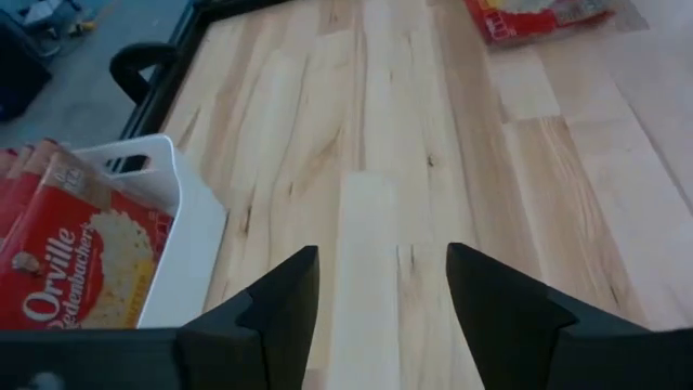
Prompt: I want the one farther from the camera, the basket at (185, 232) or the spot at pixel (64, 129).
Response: The spot at pixel (64, 129).

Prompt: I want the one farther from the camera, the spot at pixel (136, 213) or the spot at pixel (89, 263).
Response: The spot at pixel (136, 213).

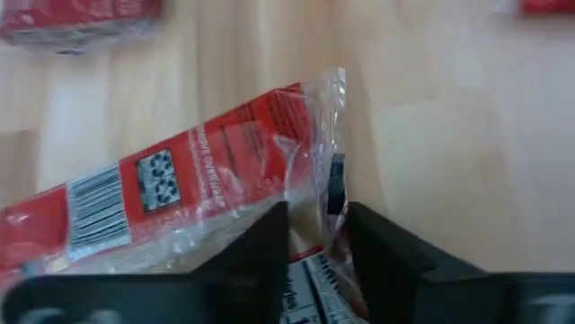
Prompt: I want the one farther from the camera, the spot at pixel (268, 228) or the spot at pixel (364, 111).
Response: The spot at pixel (364, 111).

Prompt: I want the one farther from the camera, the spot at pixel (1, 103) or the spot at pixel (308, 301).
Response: The spot at pixel (1, 103).

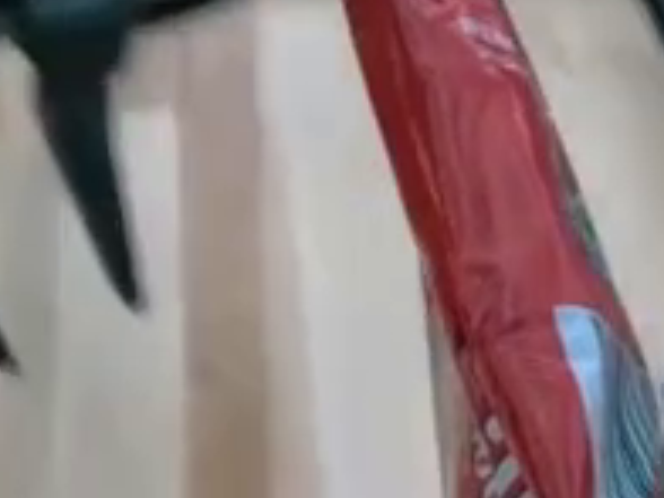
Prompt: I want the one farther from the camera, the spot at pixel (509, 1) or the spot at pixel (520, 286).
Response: The spot at pixel (509, 1).

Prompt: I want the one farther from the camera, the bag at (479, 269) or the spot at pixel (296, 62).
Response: The spot at pixel (296, 62).

